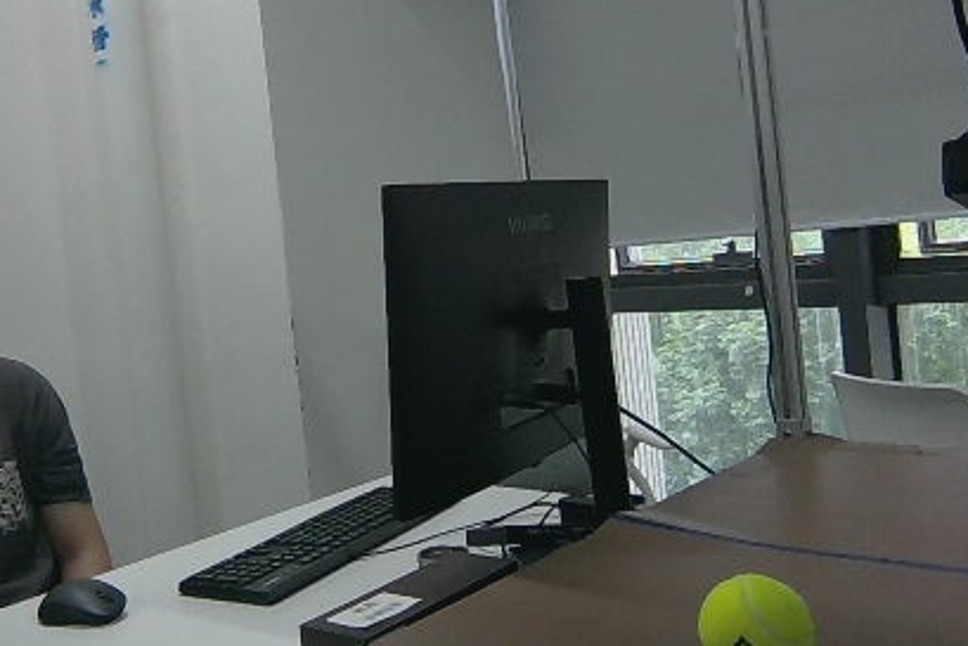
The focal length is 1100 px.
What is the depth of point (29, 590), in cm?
155.5
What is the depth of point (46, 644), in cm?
118.3
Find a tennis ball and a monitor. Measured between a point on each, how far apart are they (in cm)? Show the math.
Tennis ball: at (753, 616), depth ≈ 66.0 cm
Monitor: at (500, 360), depth ≈ 116.8 cm
Offset across the image ≈ 14.8 cm
Depth offset = 116.8 - 66.0 = 50.8 cm
Straight-line distance = sqrt(offset across the image^2 + depth offset^2) = sqrt(14.8^2 + 50.8^2) = 52.9 cm
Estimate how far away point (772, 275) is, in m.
1.307
